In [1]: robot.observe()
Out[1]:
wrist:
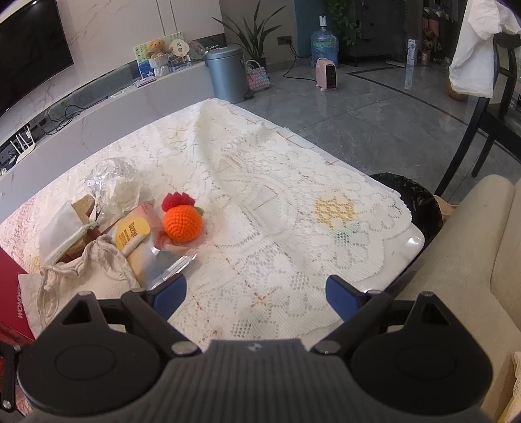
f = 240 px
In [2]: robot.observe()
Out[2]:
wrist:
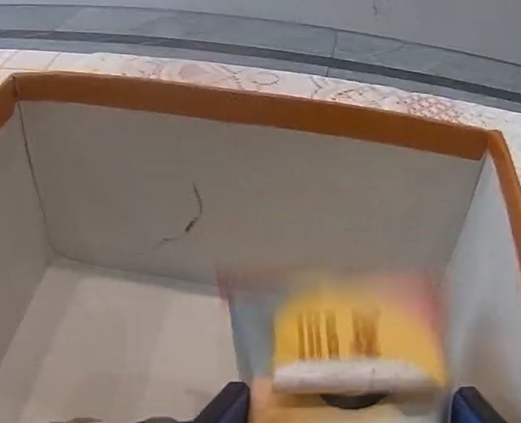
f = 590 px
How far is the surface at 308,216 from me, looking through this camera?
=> 245 mm
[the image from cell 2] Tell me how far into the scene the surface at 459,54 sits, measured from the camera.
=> 1524 mm
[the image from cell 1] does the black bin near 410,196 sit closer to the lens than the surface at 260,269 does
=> no
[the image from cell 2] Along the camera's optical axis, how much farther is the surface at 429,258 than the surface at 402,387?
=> 136 mm
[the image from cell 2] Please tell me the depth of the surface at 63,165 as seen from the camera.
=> 254 mm
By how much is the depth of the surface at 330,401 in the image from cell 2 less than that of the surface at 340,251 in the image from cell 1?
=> 110 mm
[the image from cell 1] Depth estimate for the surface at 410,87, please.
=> 1610 mm
